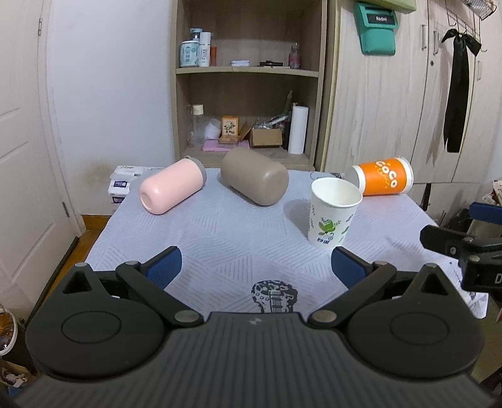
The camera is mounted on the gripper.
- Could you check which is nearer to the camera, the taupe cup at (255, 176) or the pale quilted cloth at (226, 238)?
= pale quilted cloth
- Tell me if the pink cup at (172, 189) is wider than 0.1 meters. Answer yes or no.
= no
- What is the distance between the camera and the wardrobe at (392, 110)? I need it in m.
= 0.656
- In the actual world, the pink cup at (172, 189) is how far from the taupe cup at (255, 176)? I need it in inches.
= 5.0
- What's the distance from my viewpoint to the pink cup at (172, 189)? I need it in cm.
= 33.4
